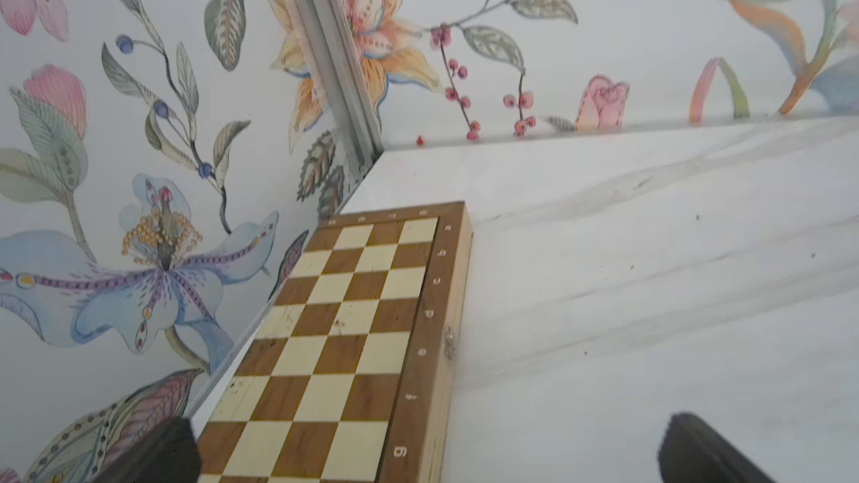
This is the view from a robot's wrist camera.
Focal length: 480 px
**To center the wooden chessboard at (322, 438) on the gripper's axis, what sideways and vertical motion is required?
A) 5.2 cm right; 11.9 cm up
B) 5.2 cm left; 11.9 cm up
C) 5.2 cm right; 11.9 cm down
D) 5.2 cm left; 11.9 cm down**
D

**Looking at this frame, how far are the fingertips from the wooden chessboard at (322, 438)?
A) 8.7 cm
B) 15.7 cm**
B

